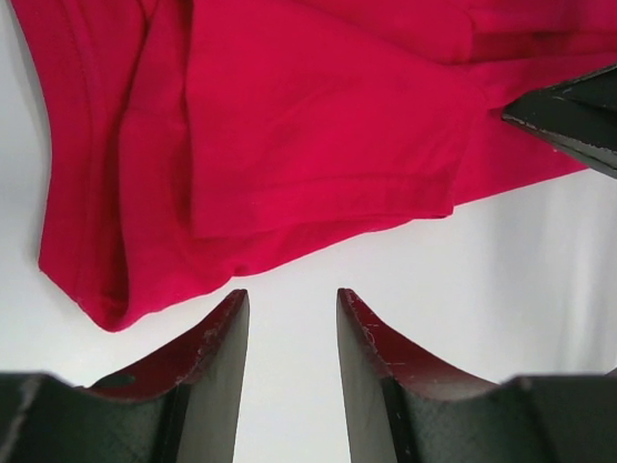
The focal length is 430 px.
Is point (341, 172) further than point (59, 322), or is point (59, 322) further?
point (341, 172)

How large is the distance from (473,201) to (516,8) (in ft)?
0.402

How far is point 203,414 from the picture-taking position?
76 millimetres

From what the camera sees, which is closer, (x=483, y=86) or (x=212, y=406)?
(x=212, y=406)

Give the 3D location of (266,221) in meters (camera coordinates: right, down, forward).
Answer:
(-0.020, -0.005, 0.208)

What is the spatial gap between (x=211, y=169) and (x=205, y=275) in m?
0.051

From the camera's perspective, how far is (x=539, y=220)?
363 mm

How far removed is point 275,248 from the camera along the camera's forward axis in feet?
0.719

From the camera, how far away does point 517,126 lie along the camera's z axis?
28.4 cm

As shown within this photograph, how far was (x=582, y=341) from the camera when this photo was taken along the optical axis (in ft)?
1.533

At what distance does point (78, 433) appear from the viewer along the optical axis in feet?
0.130

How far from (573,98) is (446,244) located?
11.5cm

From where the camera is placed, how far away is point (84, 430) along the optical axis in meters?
0.041

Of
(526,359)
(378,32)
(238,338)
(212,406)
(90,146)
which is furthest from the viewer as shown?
(526,359)

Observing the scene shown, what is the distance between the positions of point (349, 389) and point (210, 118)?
123 mm

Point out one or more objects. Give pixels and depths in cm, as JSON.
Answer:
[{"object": "red hem", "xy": [320, 204], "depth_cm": 22.3}]

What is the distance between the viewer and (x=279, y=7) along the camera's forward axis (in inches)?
7.40

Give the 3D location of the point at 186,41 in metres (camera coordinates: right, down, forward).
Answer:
(-0.049, -0.076, 0.173)
